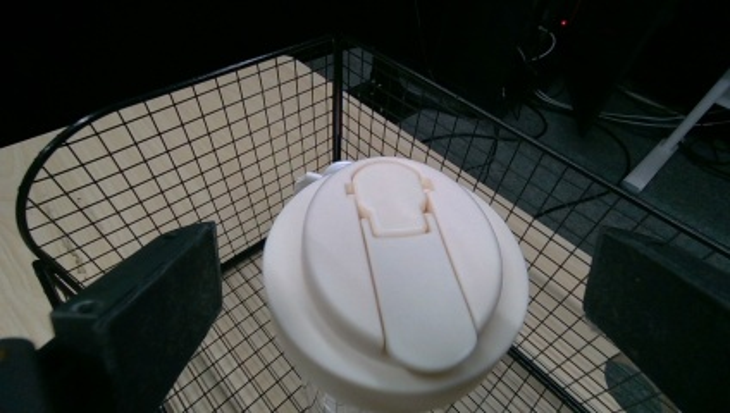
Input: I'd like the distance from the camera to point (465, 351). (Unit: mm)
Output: 90
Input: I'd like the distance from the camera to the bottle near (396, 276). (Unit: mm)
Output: 101
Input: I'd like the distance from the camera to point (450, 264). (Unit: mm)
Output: 104
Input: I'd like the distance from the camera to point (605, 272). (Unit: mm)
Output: 82
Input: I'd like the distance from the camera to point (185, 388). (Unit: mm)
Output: 243
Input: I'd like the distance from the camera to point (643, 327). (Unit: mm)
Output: 73
